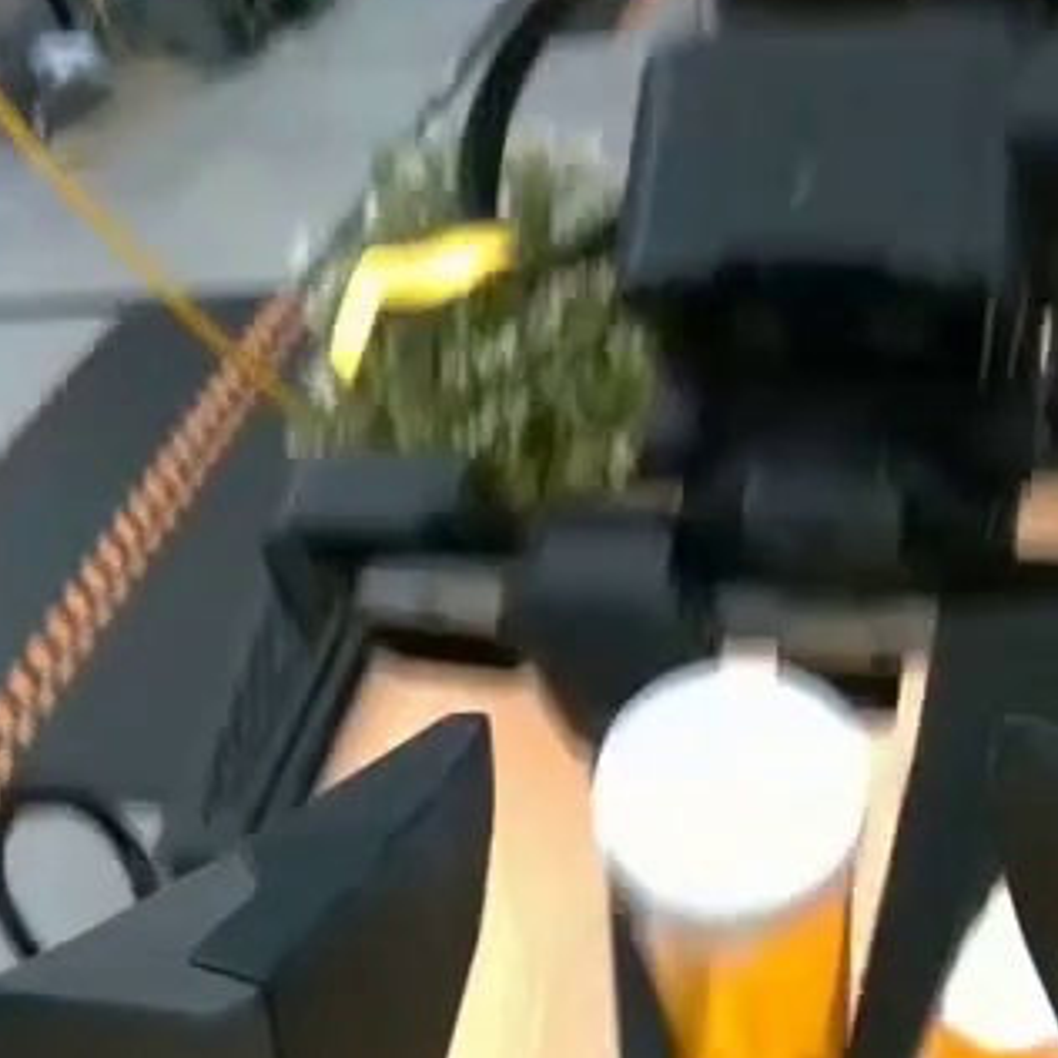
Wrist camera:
**Question:** What does the white cap at (738, 748) measure across in millimetres?
**Answer:** about 25 mm

